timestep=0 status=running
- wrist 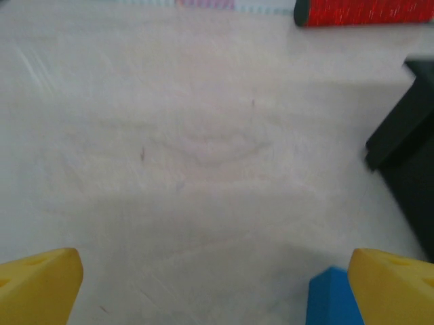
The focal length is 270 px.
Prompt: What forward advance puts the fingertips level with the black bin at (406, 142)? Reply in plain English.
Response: 9.5 cm from the fingertips.

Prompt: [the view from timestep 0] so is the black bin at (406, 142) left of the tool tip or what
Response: No.

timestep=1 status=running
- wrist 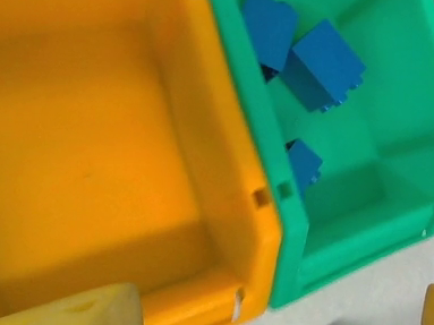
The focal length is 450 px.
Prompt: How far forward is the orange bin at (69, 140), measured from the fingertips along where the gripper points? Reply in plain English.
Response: The orange bin at (69, 140): 13.1 cm.

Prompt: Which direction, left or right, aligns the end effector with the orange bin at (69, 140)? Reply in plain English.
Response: For the orange bin at (69, 140), it's left.

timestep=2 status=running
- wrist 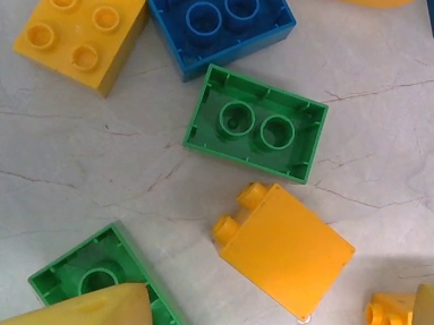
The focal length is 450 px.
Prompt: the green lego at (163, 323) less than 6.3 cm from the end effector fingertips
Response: No.

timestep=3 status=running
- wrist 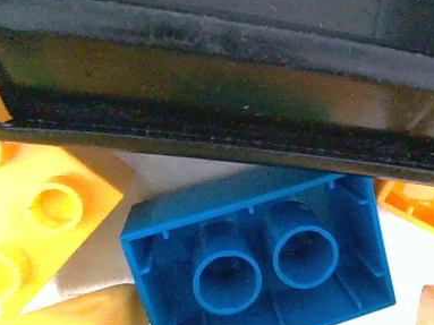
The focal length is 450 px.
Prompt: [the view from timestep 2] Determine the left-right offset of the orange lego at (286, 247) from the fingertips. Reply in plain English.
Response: It comes to 0.2 cm right.

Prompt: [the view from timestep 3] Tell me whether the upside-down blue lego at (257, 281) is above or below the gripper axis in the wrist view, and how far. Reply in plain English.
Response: Approximately 1.0 cm up.

